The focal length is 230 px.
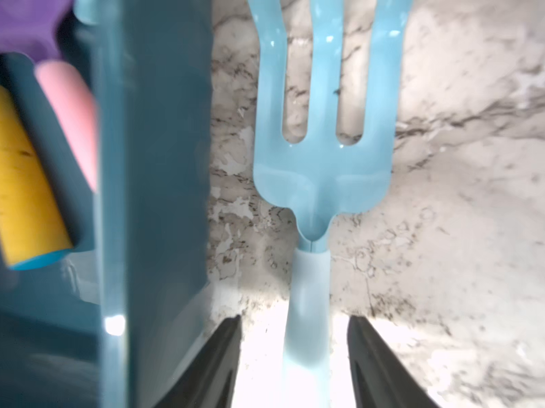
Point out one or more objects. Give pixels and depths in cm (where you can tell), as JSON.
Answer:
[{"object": "box", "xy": [157, 176]}, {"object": "blue rake", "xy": [324, 176], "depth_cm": 10.6}]

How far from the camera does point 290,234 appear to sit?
0.122 m

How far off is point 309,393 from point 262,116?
0.413 ft

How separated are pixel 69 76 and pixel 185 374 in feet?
0.475

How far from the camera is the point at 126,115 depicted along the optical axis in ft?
0.180

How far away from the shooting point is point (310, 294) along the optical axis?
0.102 meters

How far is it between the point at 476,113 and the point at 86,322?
0.815ft

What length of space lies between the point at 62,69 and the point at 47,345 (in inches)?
6.78

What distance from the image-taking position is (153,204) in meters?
0.068

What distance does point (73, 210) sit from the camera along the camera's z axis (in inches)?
6.09

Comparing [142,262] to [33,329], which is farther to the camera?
[33,329]

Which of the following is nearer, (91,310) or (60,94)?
(60,94)

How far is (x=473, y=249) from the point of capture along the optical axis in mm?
98

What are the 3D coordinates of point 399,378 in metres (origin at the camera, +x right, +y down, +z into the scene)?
(0.035, 0.045, 0.061)

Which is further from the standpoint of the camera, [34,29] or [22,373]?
[22,373]

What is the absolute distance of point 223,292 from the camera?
13.6 cm

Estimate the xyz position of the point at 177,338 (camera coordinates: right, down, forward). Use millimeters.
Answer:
(-37, 49, 93)

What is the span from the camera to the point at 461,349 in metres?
0.104
